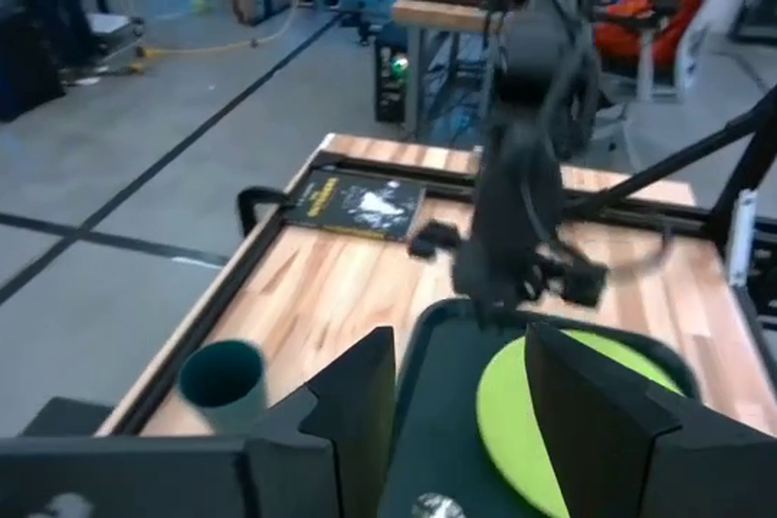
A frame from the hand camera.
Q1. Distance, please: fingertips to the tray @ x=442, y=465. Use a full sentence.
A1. From the fingertips, the distance to the tray @ x=442, y=465 comes to 43.0 centimetres.

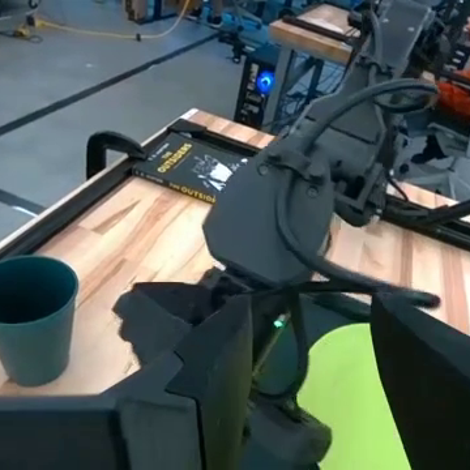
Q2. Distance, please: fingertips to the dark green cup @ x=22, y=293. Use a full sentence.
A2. From the fingertips, the distance to the dark green cup @ x=22, y=293 comes to 37.1 centimetres.

